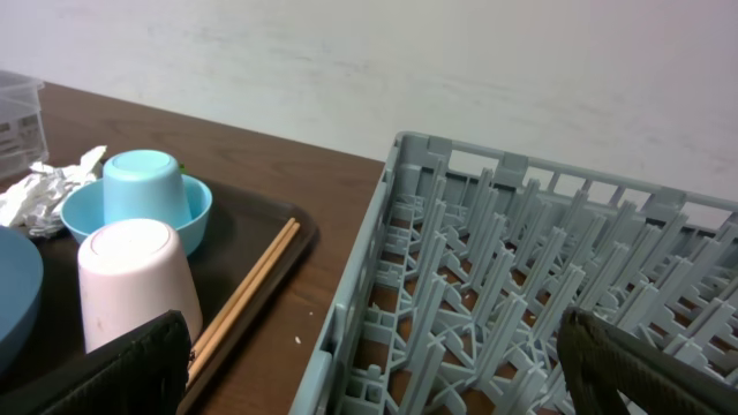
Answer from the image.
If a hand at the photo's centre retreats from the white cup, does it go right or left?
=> Right
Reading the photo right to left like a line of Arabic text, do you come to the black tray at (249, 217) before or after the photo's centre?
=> After
